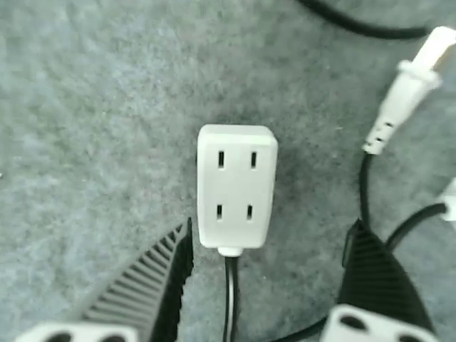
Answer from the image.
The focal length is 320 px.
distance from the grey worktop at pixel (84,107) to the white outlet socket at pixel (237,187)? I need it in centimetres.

Somewhere around 7 cm.

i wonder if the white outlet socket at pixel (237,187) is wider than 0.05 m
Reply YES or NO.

NO.

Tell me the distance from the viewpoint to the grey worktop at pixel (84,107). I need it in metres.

It's roughly 0.12 m from the lens.

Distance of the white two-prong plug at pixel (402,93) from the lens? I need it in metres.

Looks like 0.12 m.

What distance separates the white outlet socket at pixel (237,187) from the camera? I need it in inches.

Approximately 4 in.

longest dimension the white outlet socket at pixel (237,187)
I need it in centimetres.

It's about 5 cm long.

